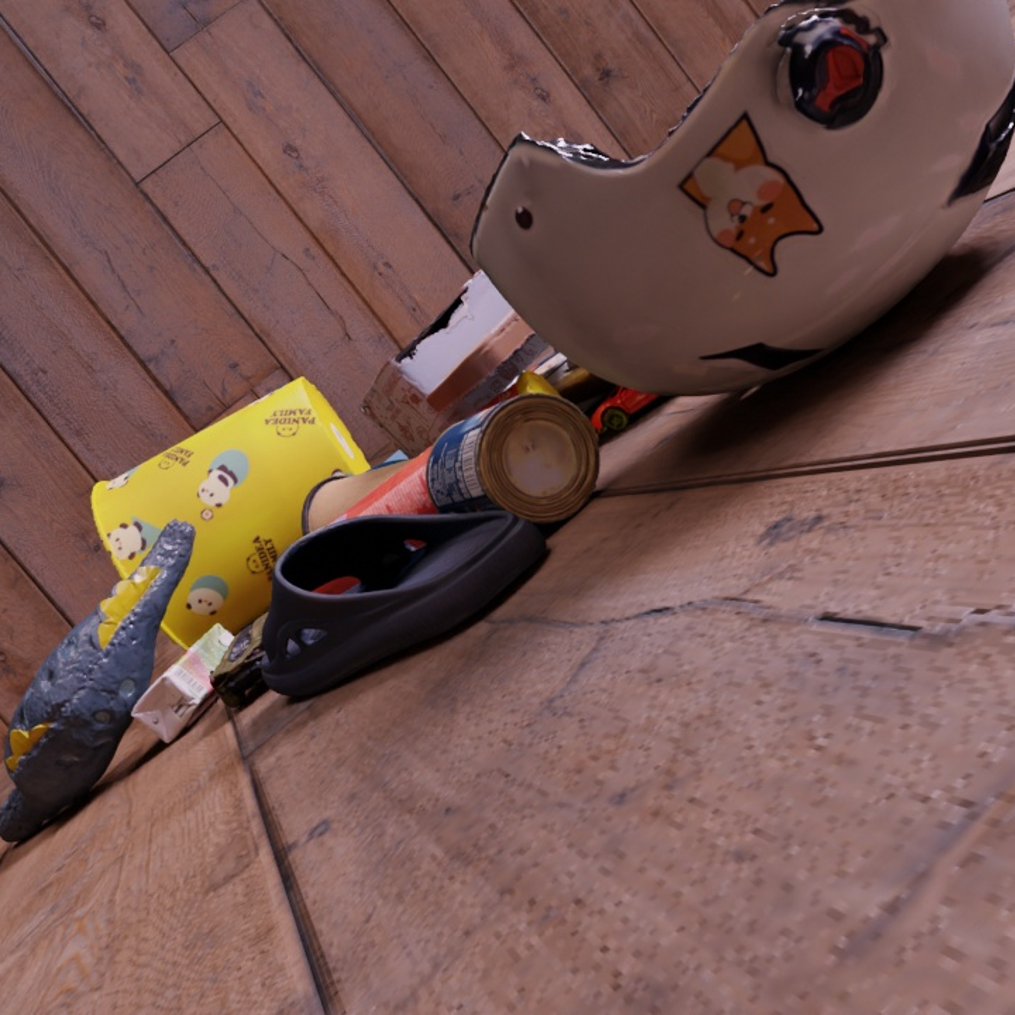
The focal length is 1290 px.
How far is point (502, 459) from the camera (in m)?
0.732
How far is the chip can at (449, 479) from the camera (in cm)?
89.5
